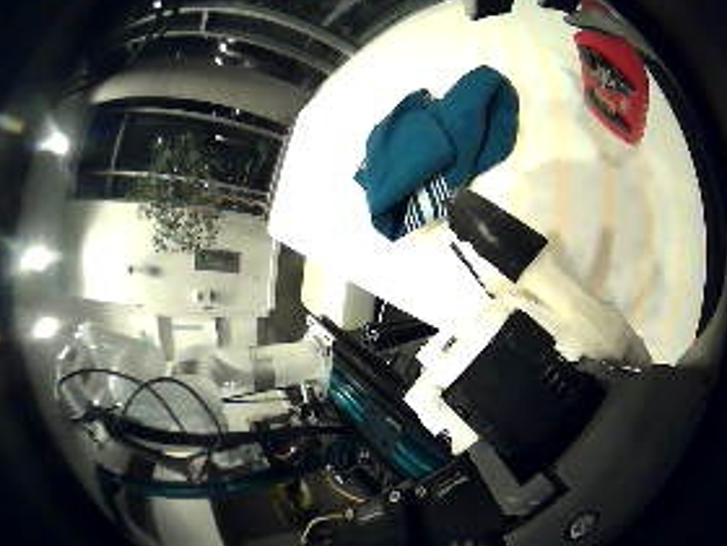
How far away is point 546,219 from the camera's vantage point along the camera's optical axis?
181 mm

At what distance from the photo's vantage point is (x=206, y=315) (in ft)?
9.242

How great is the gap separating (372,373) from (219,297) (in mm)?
3476

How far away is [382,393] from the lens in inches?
12.00

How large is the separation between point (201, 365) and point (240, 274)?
3.253 m

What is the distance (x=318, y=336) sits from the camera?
458 mm

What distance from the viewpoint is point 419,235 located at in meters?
0.338

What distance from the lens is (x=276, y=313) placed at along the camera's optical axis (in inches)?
125.75

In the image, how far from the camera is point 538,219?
7.44 inches

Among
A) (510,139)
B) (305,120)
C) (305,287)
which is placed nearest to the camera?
(510,139)

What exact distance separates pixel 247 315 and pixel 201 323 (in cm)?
94.5

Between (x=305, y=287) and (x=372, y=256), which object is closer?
(x=372, y=256)

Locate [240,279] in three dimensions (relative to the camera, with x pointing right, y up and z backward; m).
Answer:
(-2.069, -0.112, -2.997)

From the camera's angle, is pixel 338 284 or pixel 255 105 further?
pixel 255 105

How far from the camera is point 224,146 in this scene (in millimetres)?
2677

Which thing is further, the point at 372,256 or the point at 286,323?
the point at 286,323

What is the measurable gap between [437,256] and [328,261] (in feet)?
1.144

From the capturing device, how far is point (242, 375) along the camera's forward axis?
31.7 cm

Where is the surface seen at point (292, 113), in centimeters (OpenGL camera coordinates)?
(-97.5, 213.3, -208.4)

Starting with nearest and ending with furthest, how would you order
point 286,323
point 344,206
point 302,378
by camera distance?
point 302,378, point 344,206, point 286,323

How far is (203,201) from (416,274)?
102.07 inches

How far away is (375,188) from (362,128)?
39.9 cm

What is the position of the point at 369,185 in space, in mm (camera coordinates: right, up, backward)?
(9, 126, -271)
